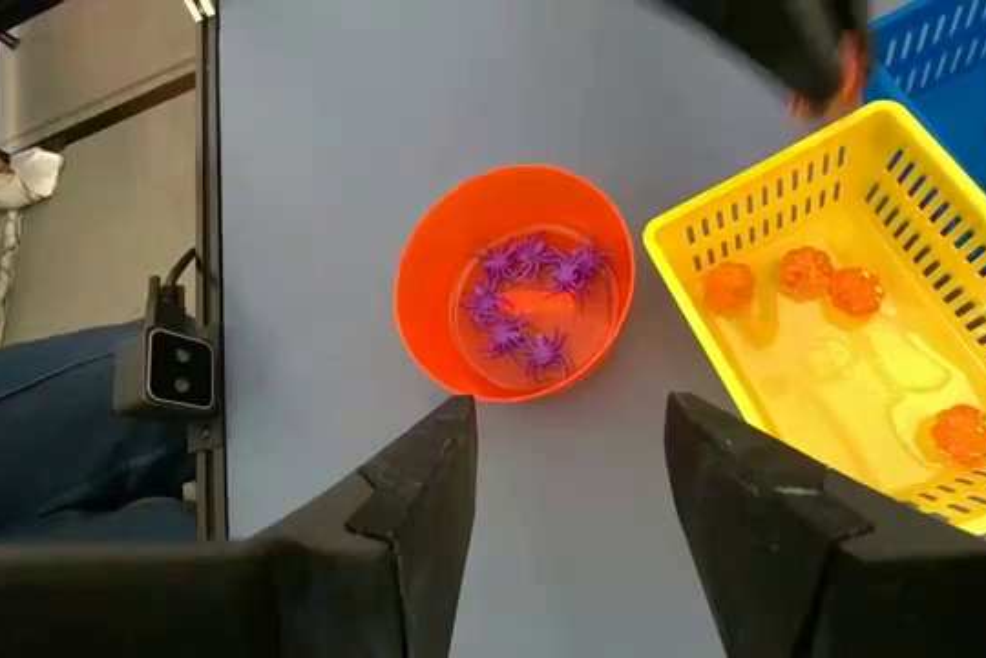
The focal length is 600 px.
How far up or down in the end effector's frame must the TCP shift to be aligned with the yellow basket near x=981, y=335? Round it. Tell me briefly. Move 0.03m down.
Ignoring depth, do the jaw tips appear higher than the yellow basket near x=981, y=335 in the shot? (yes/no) No.
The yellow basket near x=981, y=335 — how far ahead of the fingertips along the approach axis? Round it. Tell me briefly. Something like 0.13m.
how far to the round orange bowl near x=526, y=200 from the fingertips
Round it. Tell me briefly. Approximately 0.22m.
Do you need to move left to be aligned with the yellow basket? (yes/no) no
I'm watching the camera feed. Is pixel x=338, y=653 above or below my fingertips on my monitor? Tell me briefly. Pixel x=338, y=653 appears below the fingertips in the photo.
